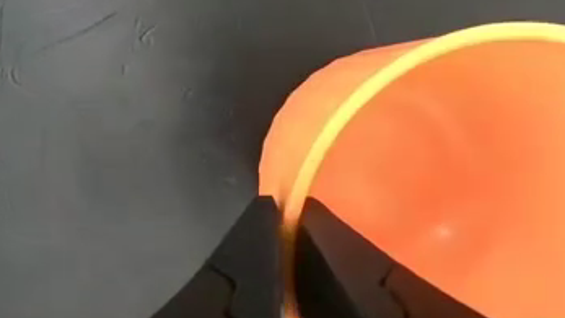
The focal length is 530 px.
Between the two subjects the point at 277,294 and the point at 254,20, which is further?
the point at 254,20

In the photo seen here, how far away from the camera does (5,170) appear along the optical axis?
0.586ft

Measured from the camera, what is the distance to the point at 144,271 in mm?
191

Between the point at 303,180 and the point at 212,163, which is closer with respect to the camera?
the point at 303,180

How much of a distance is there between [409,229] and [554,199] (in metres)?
0.048

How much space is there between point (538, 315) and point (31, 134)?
16.4 cm

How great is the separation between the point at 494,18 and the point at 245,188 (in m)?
0.109

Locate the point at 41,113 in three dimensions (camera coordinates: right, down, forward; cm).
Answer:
(-8.5, -1.6, 17.8)

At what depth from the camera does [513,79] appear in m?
0.133

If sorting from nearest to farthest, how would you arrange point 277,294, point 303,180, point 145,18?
1. point 277,294
2. point 303,180
3. point 145,18

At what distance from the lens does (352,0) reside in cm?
18.7

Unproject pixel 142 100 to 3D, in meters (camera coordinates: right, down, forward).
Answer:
(-0.050, -0.021, 0.182)

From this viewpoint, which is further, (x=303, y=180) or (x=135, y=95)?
(x=135, y=95)

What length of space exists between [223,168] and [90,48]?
0.207ft

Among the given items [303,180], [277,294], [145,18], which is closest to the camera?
[277,294]

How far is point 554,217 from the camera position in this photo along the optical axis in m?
0.146

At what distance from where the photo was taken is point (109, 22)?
0.176 meters

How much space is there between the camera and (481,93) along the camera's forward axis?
0.492 ft

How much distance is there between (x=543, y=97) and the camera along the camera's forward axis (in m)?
0.132

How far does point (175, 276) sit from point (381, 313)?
0.142 metres

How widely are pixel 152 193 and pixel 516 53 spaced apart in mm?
125

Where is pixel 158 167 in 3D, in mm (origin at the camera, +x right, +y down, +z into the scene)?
(-45, 3, 186)

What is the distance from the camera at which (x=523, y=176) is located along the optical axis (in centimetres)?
15.4
